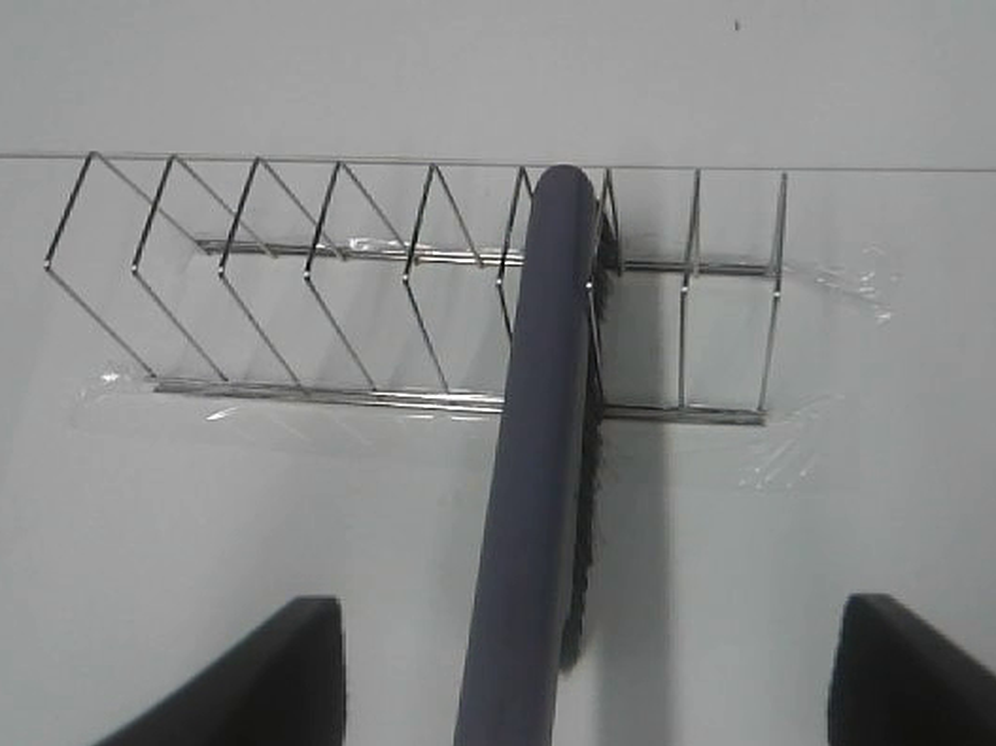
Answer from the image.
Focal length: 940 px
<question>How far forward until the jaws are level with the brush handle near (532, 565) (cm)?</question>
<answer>16.7</answer>
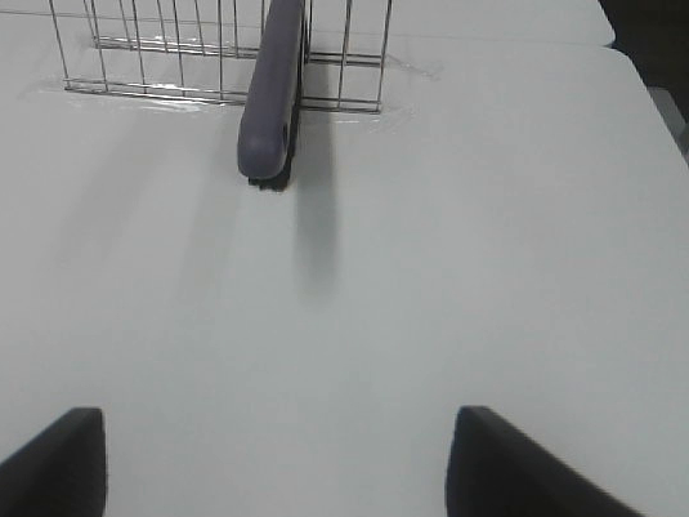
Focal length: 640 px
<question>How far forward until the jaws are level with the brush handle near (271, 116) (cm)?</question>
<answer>27.8</answer>
